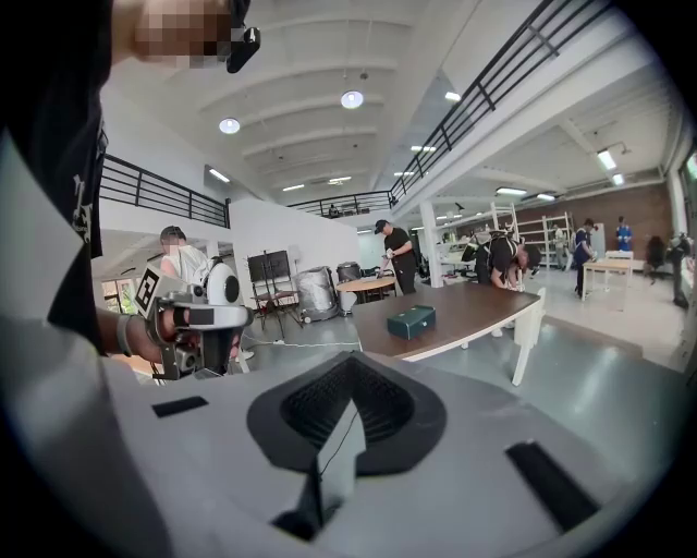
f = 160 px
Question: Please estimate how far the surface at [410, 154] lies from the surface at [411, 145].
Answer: 0.6 m

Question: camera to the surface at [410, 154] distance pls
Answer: 5.9 m

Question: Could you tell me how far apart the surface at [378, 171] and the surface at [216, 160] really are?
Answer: 6.3 m

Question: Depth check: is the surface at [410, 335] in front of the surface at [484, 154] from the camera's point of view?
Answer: yes

